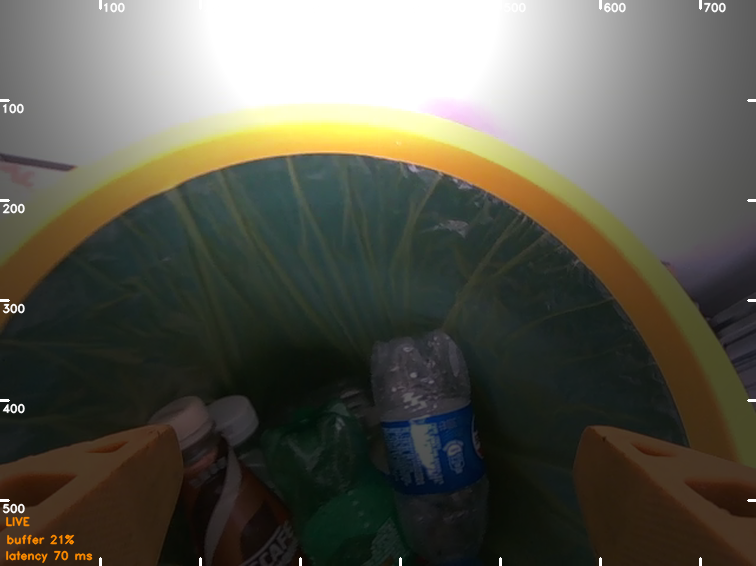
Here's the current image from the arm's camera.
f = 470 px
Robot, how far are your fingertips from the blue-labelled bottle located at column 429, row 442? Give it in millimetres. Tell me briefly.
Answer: I'd put it at 174 mm.
